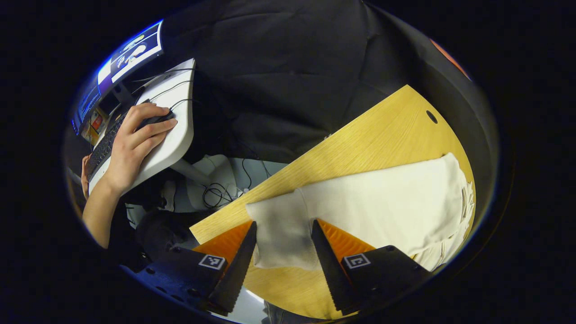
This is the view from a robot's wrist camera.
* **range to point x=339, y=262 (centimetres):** 6.6
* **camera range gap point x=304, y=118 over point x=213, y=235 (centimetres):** 62.4
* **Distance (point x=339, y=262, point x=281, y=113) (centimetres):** 75.5
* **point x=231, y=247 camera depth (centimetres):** 8.7
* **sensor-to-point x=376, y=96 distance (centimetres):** 56.6
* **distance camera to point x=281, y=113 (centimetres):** 71.1
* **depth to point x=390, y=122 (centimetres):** 20.7
